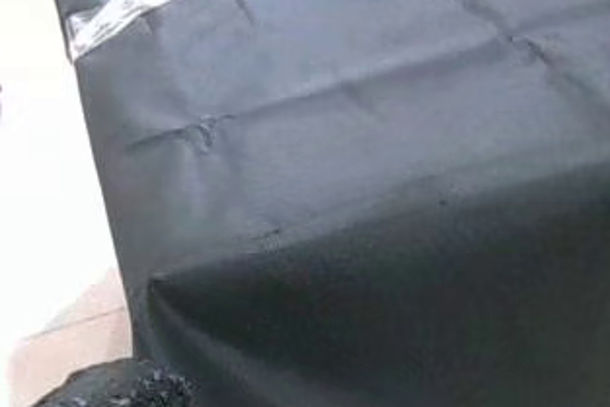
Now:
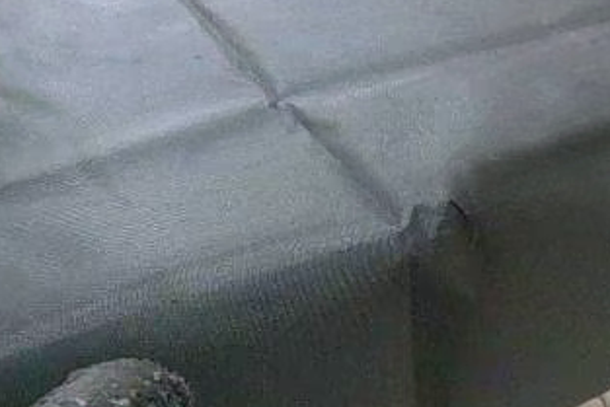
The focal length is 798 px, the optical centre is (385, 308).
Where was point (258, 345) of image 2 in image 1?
[510, 248]
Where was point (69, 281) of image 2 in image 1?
[348, 181]
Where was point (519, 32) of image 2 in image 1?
out of view
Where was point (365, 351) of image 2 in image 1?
[600, 262]
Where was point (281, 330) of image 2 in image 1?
[532, 235]
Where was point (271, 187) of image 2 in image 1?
[518, 109]
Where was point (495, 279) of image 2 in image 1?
out of view
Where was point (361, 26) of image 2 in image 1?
out of view
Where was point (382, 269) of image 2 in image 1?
out of view
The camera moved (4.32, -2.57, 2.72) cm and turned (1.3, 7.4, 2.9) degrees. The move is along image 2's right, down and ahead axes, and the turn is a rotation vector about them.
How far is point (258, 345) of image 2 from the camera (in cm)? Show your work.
Same point in image 1: (510, 248)
Lens distortion: small
Corrected for the turn = (510, 248) rotated by (-1.3, -7.4, -2.9) degrees = (403, 263)
Parallax in x = 403 - 258 = 145 px
Pixels from centre = 403 - 385 = 18 px
Depth = (focal length · move right - pixels from centre · move ahead) / parallax = (798 · 4.32 - 18 · 2.72) / 145 = (3447.36 - 48.96) / 145 = 3398.4 / 145 = 23.4 cm
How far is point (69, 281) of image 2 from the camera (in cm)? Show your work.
Same point in image 1: (348, 181)
Lens distortion: small
Corrected for the turn = (348, 181) rotated by (-1.3, -7.4, -2.9) degrees = (238, 202)
Parallax in x = 238 - 69 = 169 px
Pixels from centre = 238 - 385 = -147 px
Depth = (focal length · move right - pixels from centre · move ahead) / parallax = (798 · 4.32 - (-147) · 2.72) / 169 = (3447.36 - (-399.84)) / 169 = 3847.2 / 169 = 22.8 cm
